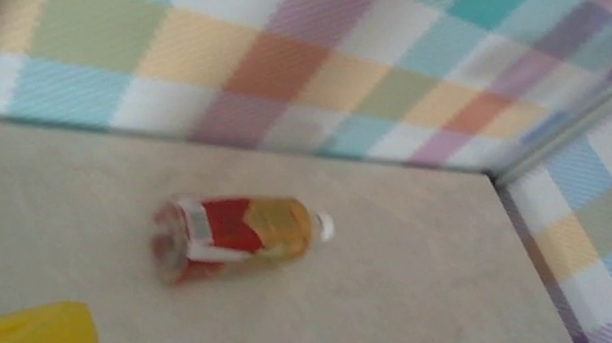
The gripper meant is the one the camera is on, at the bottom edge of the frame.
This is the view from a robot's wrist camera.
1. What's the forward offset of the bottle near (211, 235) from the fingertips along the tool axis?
approx. 0.294 m
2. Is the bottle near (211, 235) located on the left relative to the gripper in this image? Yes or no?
yes
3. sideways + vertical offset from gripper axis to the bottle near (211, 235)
left by 0.122 m / down by 0.203 m
